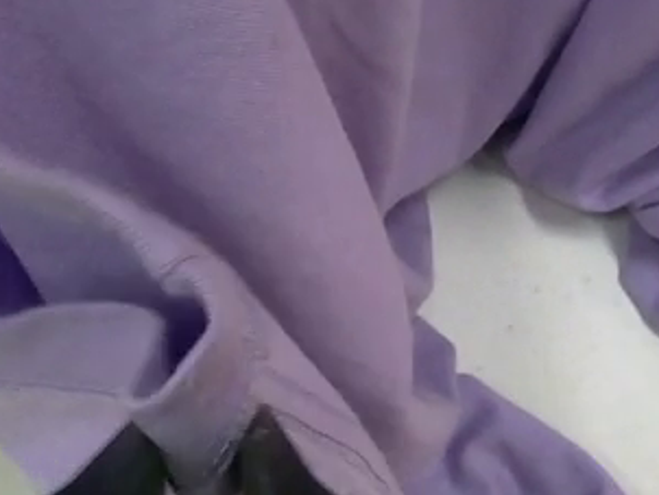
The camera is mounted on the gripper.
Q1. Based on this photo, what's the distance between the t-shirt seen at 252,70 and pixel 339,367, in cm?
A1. About 7 centimeters.

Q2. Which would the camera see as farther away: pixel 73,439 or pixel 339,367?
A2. Pixel 339,367.

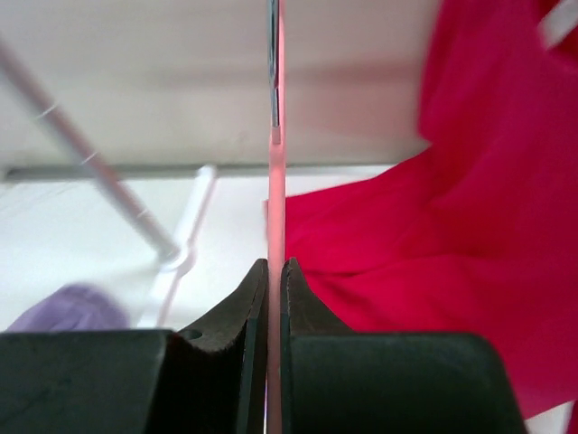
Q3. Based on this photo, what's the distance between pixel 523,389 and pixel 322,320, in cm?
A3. About 31 centimeters.

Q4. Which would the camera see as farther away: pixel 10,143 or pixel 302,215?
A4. Pixel 10,143.

